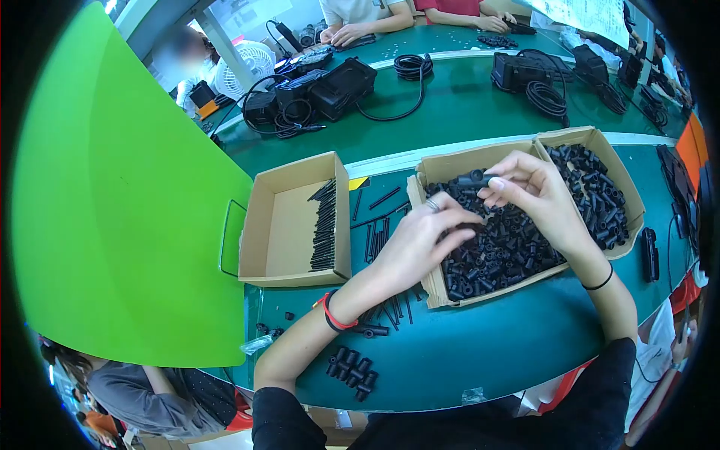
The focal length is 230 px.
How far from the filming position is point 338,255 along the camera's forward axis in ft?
0.99

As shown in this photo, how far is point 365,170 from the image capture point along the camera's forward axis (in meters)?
0.43

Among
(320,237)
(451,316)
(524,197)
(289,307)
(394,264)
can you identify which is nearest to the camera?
(524,197)

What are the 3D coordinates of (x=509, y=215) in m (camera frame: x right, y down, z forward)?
(0.222, -0.007, 0.303)

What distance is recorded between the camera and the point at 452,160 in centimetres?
31.6

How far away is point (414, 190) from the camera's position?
32.8cm

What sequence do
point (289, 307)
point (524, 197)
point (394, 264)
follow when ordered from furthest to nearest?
point (289, 307)
point (394, 264)
point (524, 197)

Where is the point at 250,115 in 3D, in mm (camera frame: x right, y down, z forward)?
(-357, -326, 601)

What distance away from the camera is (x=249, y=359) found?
32.6 centimetres

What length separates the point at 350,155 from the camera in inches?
25.32

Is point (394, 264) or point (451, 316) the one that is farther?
point (451, 316)

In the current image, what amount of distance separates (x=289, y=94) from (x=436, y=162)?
1.326 ft

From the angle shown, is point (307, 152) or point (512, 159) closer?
point (512, 159)

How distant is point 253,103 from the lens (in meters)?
0.60

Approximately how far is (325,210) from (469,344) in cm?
32.7

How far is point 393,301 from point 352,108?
1.610ft

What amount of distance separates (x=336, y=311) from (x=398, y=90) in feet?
1.85

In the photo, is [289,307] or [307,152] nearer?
[289,307]

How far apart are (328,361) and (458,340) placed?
0.19 metres

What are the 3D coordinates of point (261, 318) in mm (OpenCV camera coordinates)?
(-184, 176, 356)

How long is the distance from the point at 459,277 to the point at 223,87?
0.94 metres

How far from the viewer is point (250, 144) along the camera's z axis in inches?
30.56

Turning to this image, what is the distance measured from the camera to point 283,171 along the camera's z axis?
0.46 m
